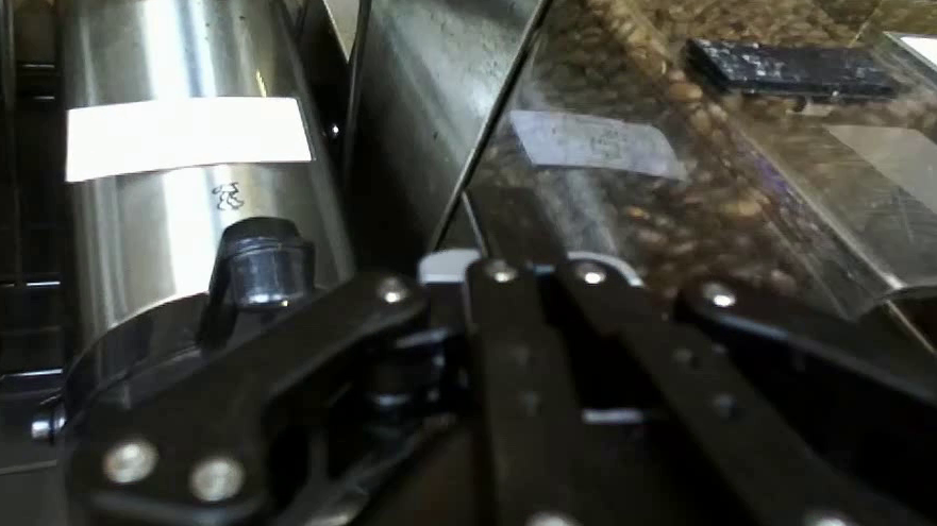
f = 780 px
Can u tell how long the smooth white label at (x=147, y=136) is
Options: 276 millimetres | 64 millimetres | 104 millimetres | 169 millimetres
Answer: 104 millimetres
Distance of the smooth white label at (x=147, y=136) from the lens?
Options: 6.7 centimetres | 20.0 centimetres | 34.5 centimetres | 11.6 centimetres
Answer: 34.5 centimetres
